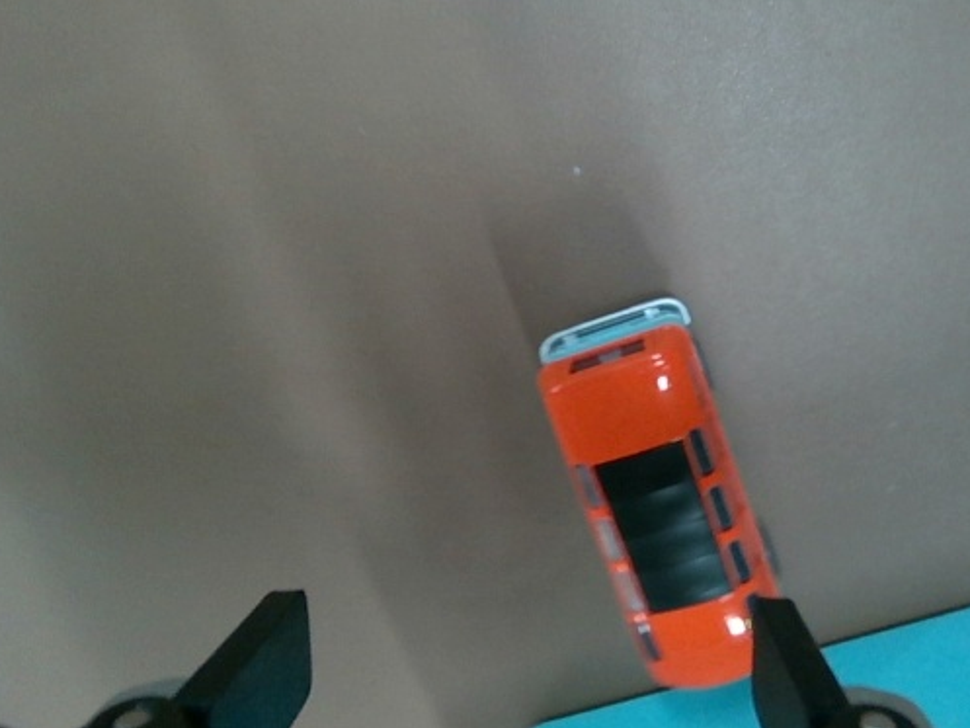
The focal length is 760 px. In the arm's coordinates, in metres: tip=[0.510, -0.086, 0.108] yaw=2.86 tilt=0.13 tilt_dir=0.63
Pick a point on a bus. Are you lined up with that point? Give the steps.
Bus: at (646, 504)
Where the gripper would land: (567, 494)
Offset right in the picture ≈ 0.024 m
Offset up in the picture ≈ 0.001 m
Picture right, in the arm's axes = (cos(yaw), sin(yaw)) = (cos(2.86), sin(2.86)) = (-0.961, 0.278)
Picture up, in the arm's axes = (-sin(yaw), cos(yaw)) = (-0.278, -0.961)
Move = offset right × picture right + offset up × picture up = 0.024 × (-0.961, 0.278) + 0.001 × (-0.278, -0.961) = (-0.023, 0.006) m
Target = tip + move = (0.510, -0.086) + (-0.023, 0.006) = (0.487, -0.080) m
Length of the move = √((-0.023)² + 0.006²) = 0.024 m
Lined up (within 0.02 m)? 0.024 ≥ 0.02, so no
